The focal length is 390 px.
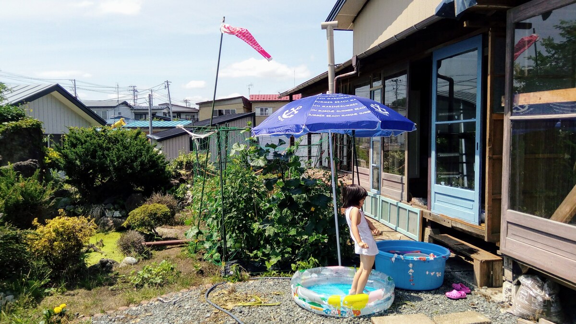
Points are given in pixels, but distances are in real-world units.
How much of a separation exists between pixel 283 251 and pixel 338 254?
0.82 metres

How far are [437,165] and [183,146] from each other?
1591cm

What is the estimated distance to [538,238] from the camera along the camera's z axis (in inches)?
146

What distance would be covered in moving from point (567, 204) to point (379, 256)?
195 centimetres

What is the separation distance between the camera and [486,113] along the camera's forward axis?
15.3 feet

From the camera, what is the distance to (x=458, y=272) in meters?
4.94

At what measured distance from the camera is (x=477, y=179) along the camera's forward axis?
15.3ft

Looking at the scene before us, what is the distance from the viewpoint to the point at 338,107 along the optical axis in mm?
4418

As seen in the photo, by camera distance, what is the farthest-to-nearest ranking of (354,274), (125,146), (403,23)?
(125,146) > (403,23) > (354,274)

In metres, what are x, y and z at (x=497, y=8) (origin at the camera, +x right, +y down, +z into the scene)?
(2.16, -1.58, 4.02)

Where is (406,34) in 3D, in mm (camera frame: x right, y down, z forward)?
(1570, -1694, 5164)

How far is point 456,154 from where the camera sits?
516 cm

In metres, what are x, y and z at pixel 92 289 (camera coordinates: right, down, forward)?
(-2.58, 1.69, 5.14)

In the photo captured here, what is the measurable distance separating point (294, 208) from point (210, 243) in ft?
5.42

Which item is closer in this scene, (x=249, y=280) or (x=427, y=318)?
(x=427, y=318)

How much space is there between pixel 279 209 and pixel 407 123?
200 cm

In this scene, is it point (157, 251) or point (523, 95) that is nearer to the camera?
point (523, 95)

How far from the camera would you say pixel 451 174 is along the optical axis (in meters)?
5.26

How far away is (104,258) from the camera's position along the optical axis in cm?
609

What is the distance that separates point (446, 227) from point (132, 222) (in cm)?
565

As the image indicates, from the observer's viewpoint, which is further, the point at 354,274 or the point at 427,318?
the point at 354,274

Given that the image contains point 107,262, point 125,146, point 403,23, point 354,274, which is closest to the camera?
point 354,274

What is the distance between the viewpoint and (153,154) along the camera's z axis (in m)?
11.0
